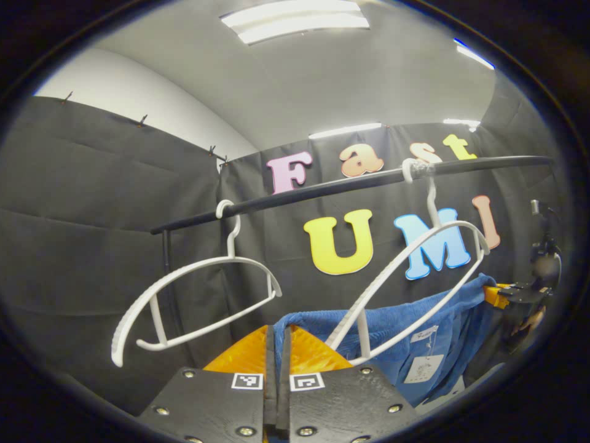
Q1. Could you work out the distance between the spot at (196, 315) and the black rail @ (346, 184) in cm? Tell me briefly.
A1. roughly 102.7 cm

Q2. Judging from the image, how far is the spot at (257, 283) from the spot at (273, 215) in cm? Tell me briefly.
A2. Looks like 44.0 cm.

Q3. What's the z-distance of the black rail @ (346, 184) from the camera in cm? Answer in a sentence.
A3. That's 24.9 cm.

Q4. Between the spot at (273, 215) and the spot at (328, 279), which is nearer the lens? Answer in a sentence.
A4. The spot at (328, 279) is closest.

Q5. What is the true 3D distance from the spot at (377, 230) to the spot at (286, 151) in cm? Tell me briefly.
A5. 85.2 cm

